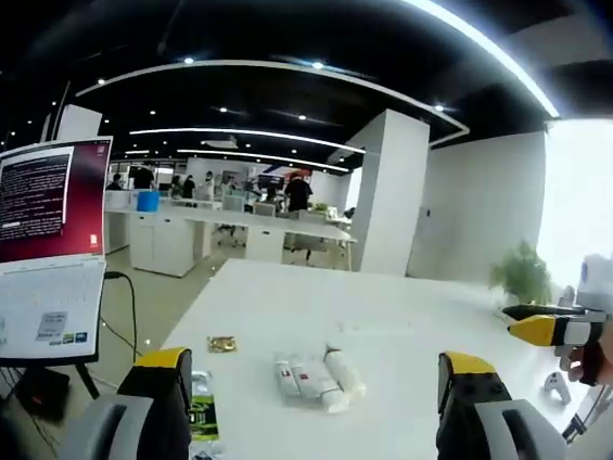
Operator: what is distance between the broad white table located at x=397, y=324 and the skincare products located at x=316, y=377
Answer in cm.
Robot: 40.1 centimetres.
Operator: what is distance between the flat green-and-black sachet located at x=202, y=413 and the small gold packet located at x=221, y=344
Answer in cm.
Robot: 20.8 centimetres.
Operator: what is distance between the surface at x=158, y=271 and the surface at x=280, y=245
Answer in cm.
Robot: 159.0 centimetres.
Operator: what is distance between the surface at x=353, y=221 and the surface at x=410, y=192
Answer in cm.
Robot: 95.2 centimetres.
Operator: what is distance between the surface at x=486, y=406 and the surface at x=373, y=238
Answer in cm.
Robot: 287.7 centimetres.
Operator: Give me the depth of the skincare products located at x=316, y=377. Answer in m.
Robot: 0.366 metres.
